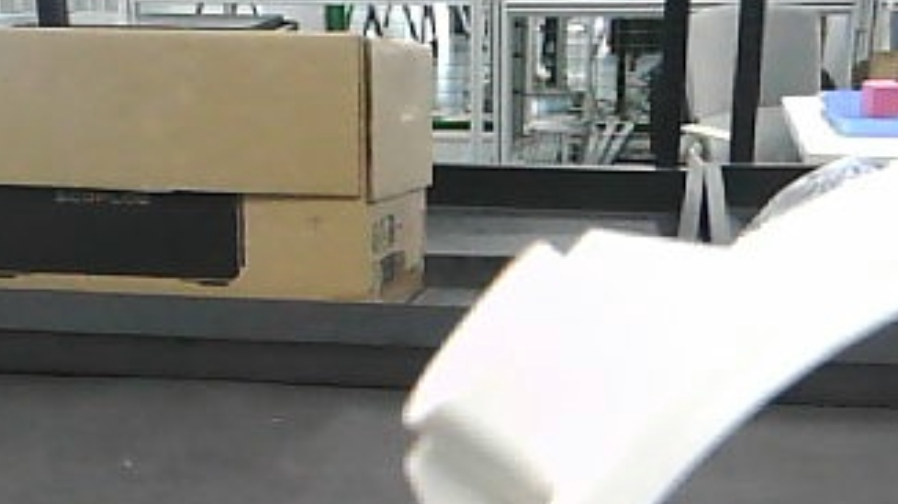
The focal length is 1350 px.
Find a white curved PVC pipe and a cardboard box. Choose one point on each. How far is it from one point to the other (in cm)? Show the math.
White curved PVC pipe: at (610, 359), depth ≈ 8.5 cm
Cardboard box: at (81, 158), depth ≈ 114.5 cm
Gap across the image ≈ 38.5 cm
Depth gap = 114.5 − 8.5 = 106.0 cm
Straight-line distance = √(gap across the image² + depth gap²) = √(38.5² + 106.0²) = 112.8 cm
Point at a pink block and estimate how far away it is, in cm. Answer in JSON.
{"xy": [885, 97], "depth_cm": 236.4}
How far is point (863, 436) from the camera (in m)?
1.046
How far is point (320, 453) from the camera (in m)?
1.035
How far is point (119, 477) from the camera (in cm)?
100.0
